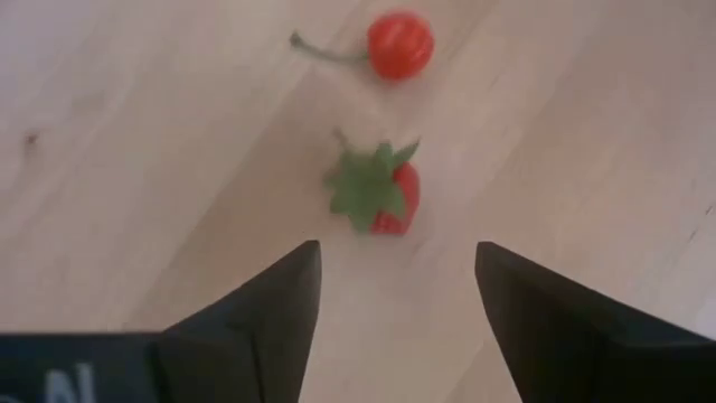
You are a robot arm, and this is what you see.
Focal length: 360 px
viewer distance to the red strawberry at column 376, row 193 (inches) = 5
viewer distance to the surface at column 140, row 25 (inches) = 5
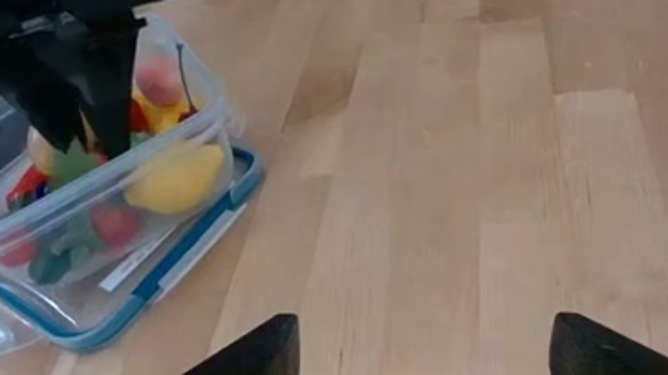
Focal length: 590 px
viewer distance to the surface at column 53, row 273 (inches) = 13
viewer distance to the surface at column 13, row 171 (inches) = 17
